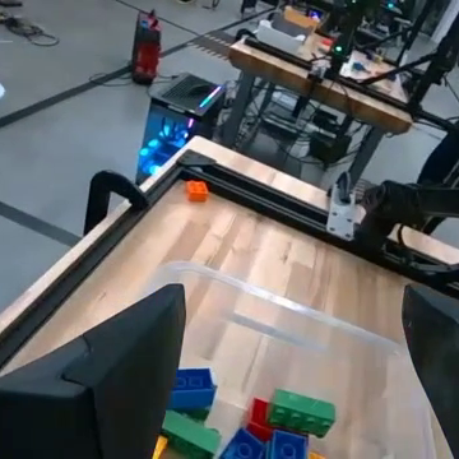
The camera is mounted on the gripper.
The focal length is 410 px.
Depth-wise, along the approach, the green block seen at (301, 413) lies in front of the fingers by 21.8 cm.
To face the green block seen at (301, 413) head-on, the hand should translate 2.9 cm to the right and 24.5 cm down.
